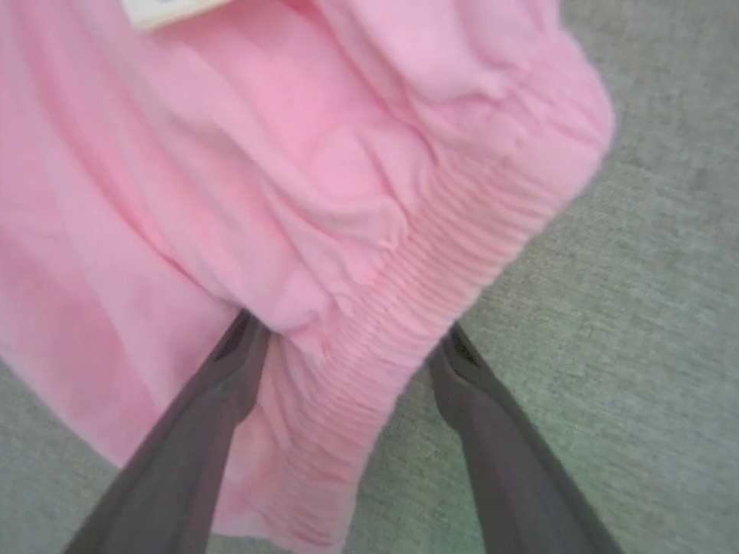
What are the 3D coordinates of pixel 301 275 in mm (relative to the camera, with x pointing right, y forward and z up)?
(-17, 94, 0)

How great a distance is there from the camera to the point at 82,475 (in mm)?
108

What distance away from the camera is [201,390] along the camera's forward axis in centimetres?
7.2

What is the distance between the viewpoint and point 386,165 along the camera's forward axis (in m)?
0.090

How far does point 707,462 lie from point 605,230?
58 mm

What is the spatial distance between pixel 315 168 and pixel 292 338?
42mm

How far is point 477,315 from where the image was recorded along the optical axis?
9.4 centimetres

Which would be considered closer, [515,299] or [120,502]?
[120,502]

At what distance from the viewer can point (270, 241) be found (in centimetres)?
9.5

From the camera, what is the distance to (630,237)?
0.093 metres

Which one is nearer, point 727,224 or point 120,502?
point 120,502

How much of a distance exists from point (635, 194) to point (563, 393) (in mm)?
49

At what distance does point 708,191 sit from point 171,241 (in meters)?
0.134

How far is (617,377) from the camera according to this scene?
0.302 ft

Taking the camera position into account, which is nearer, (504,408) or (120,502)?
(120,502)

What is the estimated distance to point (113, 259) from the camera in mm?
99

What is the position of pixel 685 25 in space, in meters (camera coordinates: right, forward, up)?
(0.075, 0.094, 0.060)

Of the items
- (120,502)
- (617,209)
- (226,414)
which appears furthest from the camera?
(617,209)

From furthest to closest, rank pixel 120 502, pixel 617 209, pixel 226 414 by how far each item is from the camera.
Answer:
pixel 617 209
pixel 226 414
pixel 120 502

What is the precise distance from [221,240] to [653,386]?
11.0 centimetres

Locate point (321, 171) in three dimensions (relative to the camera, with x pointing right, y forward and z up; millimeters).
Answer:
(-12, 92, 26)

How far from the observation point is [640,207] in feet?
0.304
